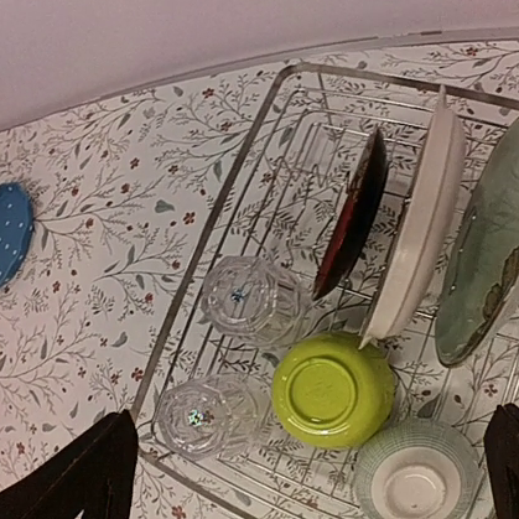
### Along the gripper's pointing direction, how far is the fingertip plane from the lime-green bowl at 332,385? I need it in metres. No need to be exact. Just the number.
0.17

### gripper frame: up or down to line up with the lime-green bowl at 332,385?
down

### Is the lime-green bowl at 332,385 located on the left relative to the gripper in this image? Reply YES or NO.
NO

